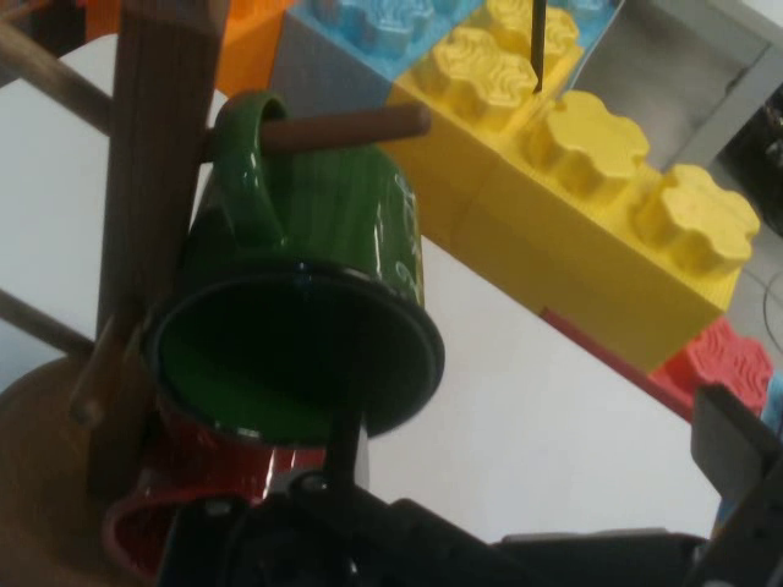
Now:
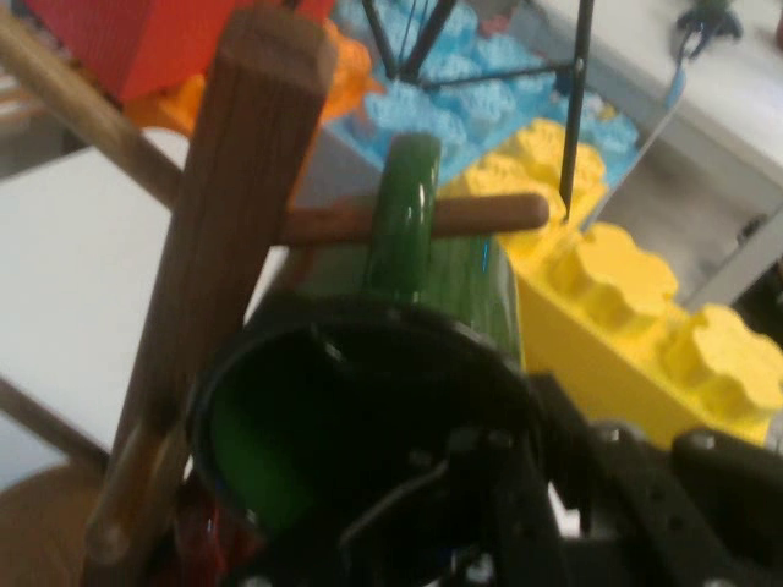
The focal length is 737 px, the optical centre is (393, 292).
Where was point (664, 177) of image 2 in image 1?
[653, 31]
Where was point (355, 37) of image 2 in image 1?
out of view
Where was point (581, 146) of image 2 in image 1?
[551, 10]
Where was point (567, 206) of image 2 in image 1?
[539, 75]
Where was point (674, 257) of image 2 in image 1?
[662, 115]
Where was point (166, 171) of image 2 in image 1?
[99, 102]
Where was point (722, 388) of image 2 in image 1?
[691, 244]
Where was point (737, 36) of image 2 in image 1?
out of view
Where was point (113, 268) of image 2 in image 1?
[90, 177]
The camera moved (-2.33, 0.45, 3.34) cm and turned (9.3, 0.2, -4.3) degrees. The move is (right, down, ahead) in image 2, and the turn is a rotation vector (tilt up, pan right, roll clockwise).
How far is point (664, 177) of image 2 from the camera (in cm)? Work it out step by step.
Same point in image 1: (653, 31)
Lens distortion: small
With the camera's turn undone = (653, 31) rotated by (-9.3, -0.2, 4.3) degrees = (653, 178)
Parallax in x = 653 − 664 = -11 px
Pixels from centre = 653 − 393 = 260 px
Depth = (focal length × move right − pixels from centre × move ahead) ÷ parallax = (737 × (-2.33) − 260 × 3.34) ÷ (-11) = (-1717.21 − 868.4) ÷ (-11) = -2585.61 ÷ (-11) = 235.1 cm
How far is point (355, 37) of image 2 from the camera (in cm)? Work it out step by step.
Same point in image 1: out of view, so can't triangulate
Depth ≈ 92.9 cm
